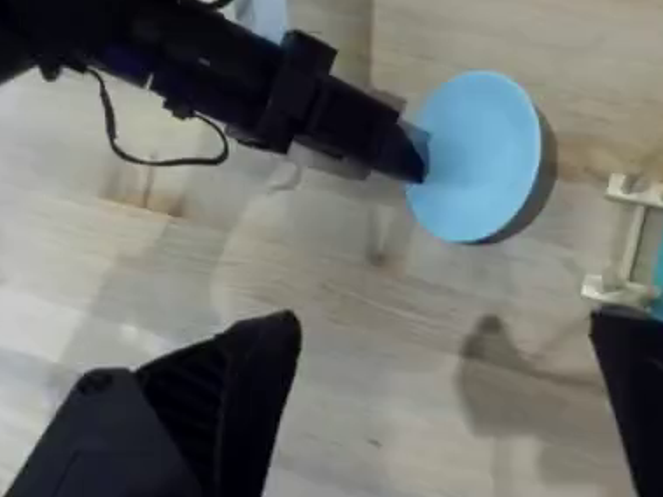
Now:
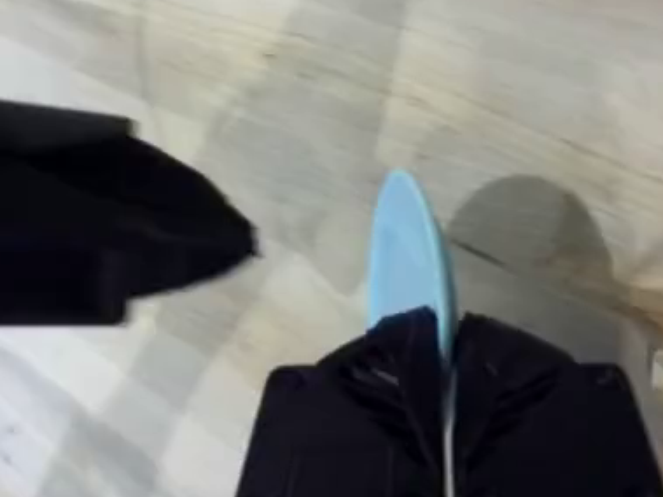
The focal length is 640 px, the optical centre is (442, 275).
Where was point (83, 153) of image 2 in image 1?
[189, 36]
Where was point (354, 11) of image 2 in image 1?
[309, 4]
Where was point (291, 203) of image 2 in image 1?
hidden
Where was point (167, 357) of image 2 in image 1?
[153, 294]
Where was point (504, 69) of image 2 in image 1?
[426, 30]
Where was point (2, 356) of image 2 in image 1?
out of view
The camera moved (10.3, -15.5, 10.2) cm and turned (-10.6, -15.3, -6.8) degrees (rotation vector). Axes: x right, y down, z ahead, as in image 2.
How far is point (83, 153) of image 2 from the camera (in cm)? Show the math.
In image 1: (189, 36)
Lens distortion: small
Corrected for the turn = (189, 36) rotated by (10.6, 15.3, 6.8) degrees = (395, -110)
Shift in x = 395 - 83 = 312 px
Pixels from centre = 395 - 442 = -47 px
Depth = (focal length * move right - pixels from centre * move ahead) / shift = (640 * 10.3 - (-47) * 10.2) / 312 = (6592 - (-479.4)) / 312 = 7071.4 / 312 = 22.7 cm
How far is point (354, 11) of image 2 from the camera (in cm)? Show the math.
In image 1: (309, 4)
Lens distortion: small
Corrected for the turn = (309, 4) rotated by (10.6, 15.3, 6.8) degrees = (521, -150)
Shift in x = 521 - 354 = 167 px
Pixels from centre = 521 - 442 = 79 px
Depth = (focal length * move right - pixels from centre * move ahead) / shift = (640 * 10.3 - 79 * 10.2) / 167 = (6592 - 805.8) / 167 = 5786.2 / 167 = 34.6 cm
